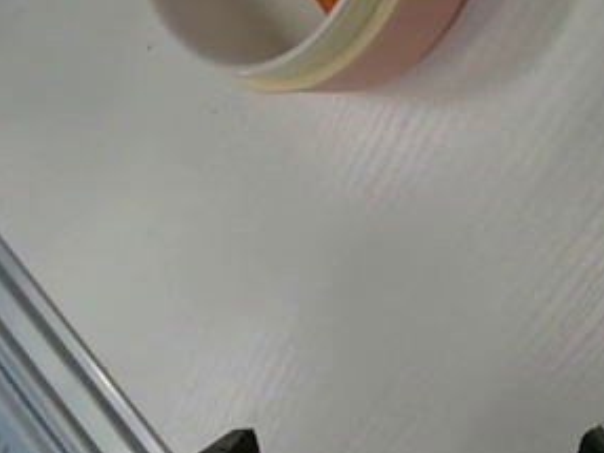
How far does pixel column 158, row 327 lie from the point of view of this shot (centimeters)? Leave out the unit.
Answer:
40.7
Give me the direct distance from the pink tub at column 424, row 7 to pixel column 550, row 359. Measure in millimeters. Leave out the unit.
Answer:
121
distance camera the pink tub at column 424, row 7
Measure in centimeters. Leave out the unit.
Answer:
26.2
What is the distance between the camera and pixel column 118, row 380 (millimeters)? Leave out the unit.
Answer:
434
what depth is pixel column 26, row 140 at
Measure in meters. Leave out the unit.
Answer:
0.463
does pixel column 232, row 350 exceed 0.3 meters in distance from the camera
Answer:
Yes.
